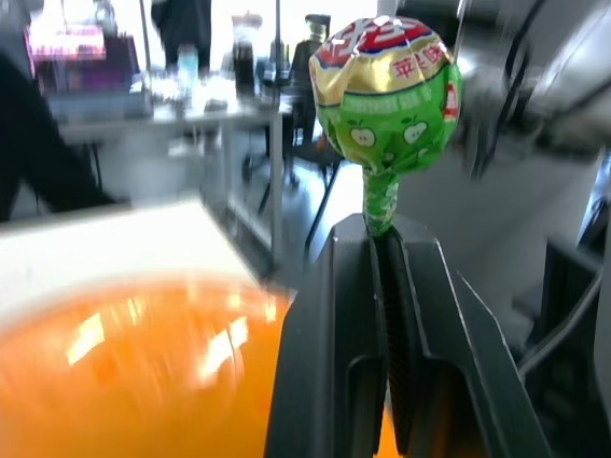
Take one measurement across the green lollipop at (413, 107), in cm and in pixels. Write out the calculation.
Real size: about 2.6 cm
Edge pixels: (331, 145), (459, 86)
Apparent size = sqrt((459 - 331)^2 + (145 - 86)^2) = 141 px
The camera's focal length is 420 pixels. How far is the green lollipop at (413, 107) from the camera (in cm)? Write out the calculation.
Depth = focal length * real size / apparent size = 420 * 2.6 / 141 = 7.7 cm
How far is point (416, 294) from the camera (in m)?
0.067
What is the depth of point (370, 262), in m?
0.076
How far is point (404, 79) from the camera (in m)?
0.072
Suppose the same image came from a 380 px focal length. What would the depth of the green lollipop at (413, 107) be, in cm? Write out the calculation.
Depth = focal length * real size / apparent size = 380 * 2.6 / 141 = 7.0 cm
